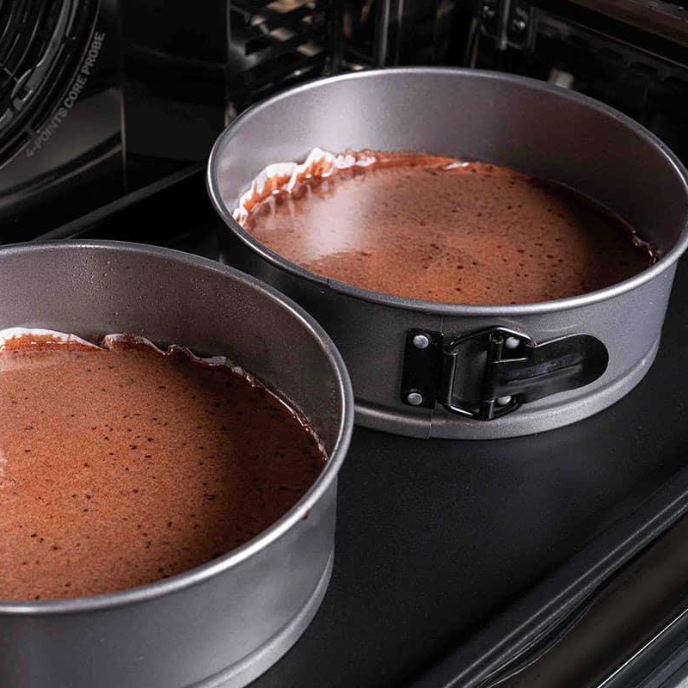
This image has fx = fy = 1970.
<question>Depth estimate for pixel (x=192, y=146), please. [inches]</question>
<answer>35.9 inches</answer>
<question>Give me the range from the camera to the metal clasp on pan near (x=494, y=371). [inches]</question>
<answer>31.2 inches</answer>
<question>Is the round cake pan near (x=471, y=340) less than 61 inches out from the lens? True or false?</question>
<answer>true</answer>
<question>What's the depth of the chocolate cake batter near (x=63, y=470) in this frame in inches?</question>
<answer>30.9 inches</answer>
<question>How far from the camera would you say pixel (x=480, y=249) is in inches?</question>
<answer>36.3 inches</answer>
